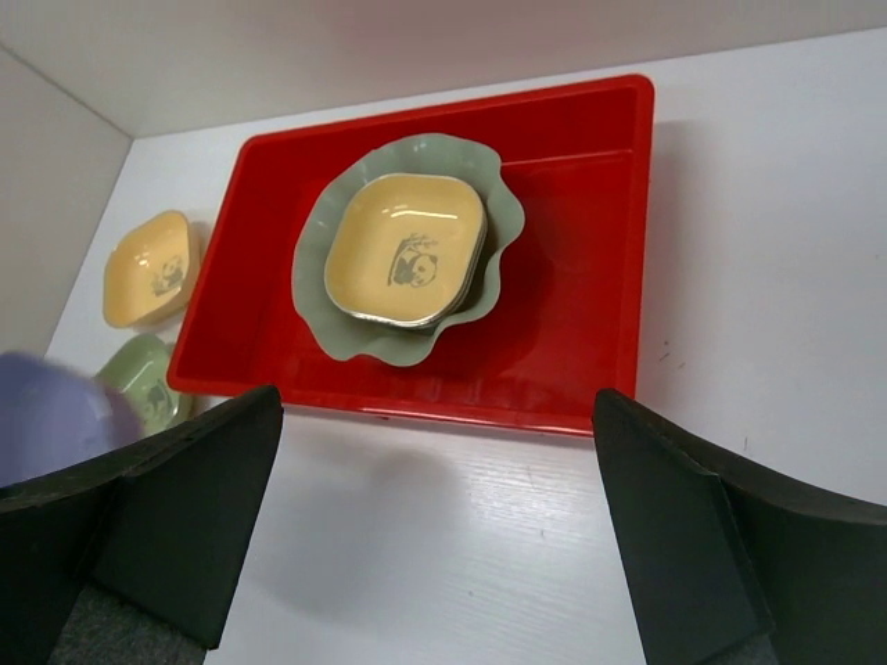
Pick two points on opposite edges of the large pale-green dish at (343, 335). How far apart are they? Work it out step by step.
Real size ≈ 21.2 cm
Edges: (305, 321), (502, 180)
Apparent size = √((502 - 305)² + (321 - 180)²) = 242 px
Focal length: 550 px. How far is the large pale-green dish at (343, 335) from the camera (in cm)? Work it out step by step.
Distance from the camera = focal length · real size / apparent size = 550 · 21.2 / 242 = 48.2 cm
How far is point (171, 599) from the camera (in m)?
0.09
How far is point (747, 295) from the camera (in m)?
0.41
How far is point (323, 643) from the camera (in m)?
0.46
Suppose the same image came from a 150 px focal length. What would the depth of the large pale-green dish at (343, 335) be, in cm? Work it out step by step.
Distance from the camera = focal length · real size / apparent size = 150 · 21.2 / 242 = 13.1 cm
